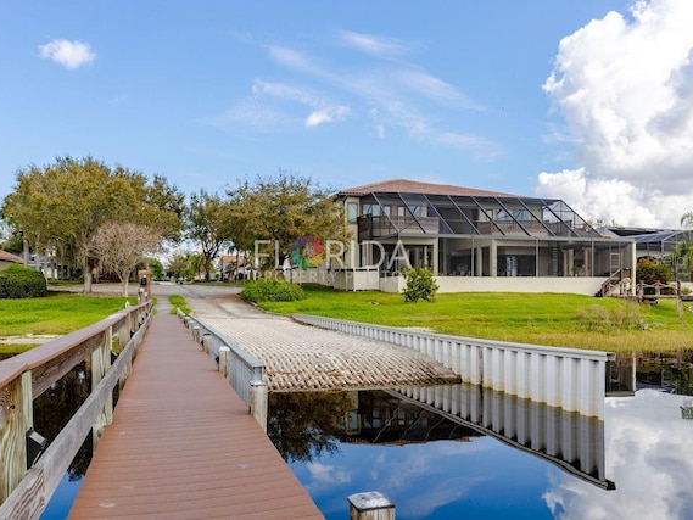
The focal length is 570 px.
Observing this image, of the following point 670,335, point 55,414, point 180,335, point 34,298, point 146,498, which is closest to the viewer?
point 146,498

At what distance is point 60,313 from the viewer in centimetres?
2584

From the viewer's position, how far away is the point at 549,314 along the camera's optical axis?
24250mm

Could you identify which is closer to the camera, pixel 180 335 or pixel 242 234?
pixel 180 335

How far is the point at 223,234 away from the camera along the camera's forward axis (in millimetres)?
37094

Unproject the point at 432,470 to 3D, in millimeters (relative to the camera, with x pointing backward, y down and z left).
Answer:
(-7177, 2633, -1078)

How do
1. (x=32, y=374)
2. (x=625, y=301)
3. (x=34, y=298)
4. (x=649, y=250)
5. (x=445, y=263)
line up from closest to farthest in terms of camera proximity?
(x=32, y=374)
(x=625, y=301)
(x=34, y=298)
(x=445, y=263)
(x=649, y=250)

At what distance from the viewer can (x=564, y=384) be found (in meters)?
9.45

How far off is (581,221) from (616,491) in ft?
110

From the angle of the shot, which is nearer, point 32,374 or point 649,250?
point 32,374

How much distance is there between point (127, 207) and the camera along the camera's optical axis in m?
34.6

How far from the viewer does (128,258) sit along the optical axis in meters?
31.6

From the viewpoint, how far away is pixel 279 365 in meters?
11.9

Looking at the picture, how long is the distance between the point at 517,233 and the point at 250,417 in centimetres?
3181

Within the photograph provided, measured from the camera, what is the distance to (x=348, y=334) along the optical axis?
17.6 metres

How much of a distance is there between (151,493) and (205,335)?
29.0 ft

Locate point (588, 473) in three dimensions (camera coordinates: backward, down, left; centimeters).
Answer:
(-710, 262, -297)

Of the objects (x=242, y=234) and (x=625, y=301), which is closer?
(x=625, y=301)

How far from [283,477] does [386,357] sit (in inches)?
333

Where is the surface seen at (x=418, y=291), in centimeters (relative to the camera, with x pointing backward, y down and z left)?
(-2780, 153, -347)

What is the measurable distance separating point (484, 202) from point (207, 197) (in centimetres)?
2790

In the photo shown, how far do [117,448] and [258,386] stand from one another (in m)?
1.53

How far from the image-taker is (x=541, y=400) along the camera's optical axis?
32.2 feet
